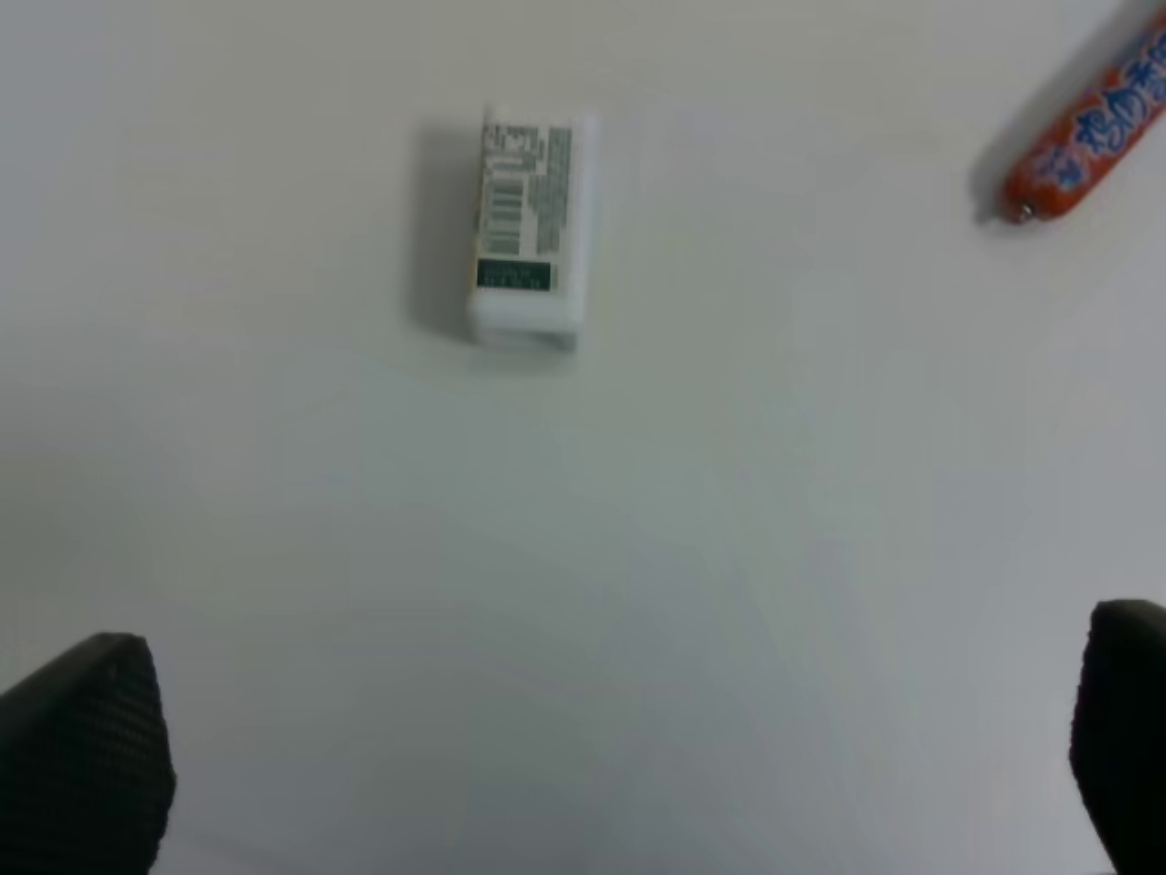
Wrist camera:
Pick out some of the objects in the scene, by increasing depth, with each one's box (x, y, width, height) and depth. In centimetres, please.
- white eraser: [468, 109, 130, 241], 37.0 cm
- red sausage: [1002, 13, 164, 209], 40.0 cm

